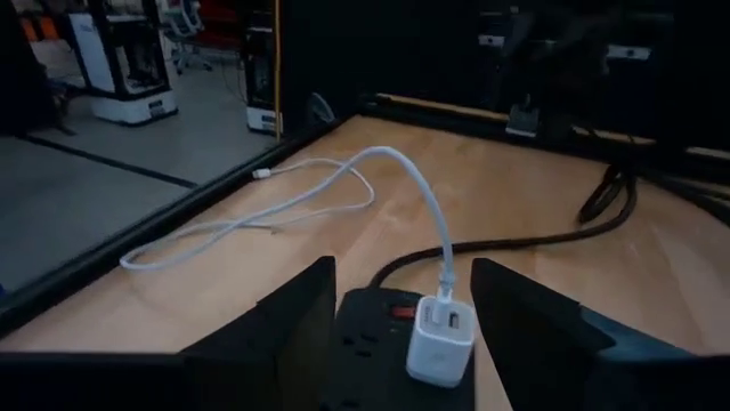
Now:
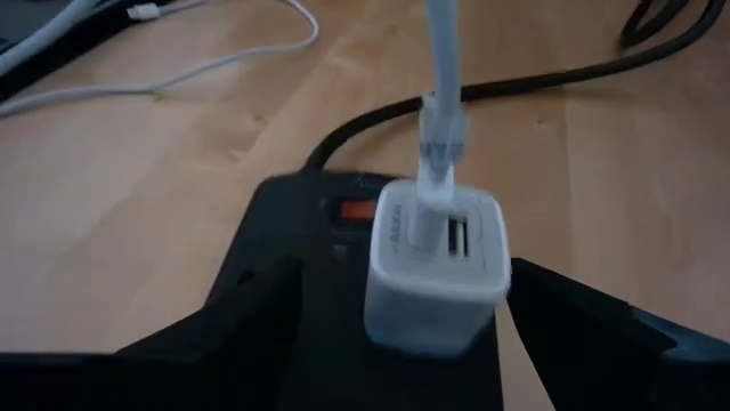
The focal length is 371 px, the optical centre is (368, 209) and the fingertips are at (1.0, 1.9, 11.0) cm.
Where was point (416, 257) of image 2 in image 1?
[435, 327]
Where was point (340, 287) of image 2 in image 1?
[396, 351]
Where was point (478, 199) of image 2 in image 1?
[464, 306]
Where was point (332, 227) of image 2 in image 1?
[389, 319]
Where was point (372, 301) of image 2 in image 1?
[415, 351]
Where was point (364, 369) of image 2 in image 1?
[407, 391]
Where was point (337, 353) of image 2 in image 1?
[394, 382]
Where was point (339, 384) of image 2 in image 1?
[395, 396]
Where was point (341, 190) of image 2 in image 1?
[394, 299]
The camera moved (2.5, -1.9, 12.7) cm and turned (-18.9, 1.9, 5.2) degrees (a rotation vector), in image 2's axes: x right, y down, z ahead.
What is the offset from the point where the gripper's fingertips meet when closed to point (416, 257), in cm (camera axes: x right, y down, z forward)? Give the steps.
Match in image 1: (435, 327)
Lens distortion: small
Corrected for the turn = (435, 327) rotated by (18.9, -1.9, -5.2) degrees = (424, 195)
Shift in y = 195 − 257 = -62 px
Pixels from centre = 195 − 209 = -14 px
Depth = (focal length × move down − pixels from centre × move ahead) ÷ shift = (371 × (-1.9) − (-14) × 12.7) ÷ (-62) = (-704.9 − (-177.8)) ÷ (-62) = -527.1 ÷ (-62) = 8.5 cm
Right of the camera = (x − centre x) × depth ÷ focal length = (416 − 368) × 8.5 ÷ 371 = 1.1 cm
Down from the camera = (y − centre y) × depth ÷ focal length = (257 − 209) × 8.5 ÷ 371 = 1.1 cm
From the fingertips = (right, down, depth) − fingertips = (1.1, 1.1, 8.5) − (1.0, 1.9, 11.0) = (0.1, -0.8, -2.5) cm
Would the fingertips close on that exact spot? maybe
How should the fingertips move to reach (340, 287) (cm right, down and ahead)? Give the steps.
Match in image 1: (396, 351)
Lens distortion: small
Corrected for the turn = (396, 351) rotated by (18.9, -1.9, -5.2) degrees = (389, 220)
Shift in y = 220 − 287 = -67 px
Pixels from centre = 220 − 209 = 11 px
Depth = (focal length × move down − pixels from centre × move ahead) ÷ shift = (371 × (-1.9) − 11 × 12.7) ÷ (-67) = (-704.9 − 139.7) ÷ (-67) = -844.6 ÷ (-67) = 12.6 cm
Right of the camera = (x − centre x) × depth ÷ focal length = (340 − 368) × 12.6 ÷ 371 = -1.0 cm
Down from the camera = (y − centre y) × depth ÷ focal length = (287 − 209) × 12.6 ÷ 371 = 2.6 cm
From the fingertips = (right, down, depth) − fingertips = (-1.0, 2.6, 12.6) − (1.0, 1.9, 11.0) = (-2.0, 0.7, 1.6) cm
Would the fingertips close on that exact spot? maybe
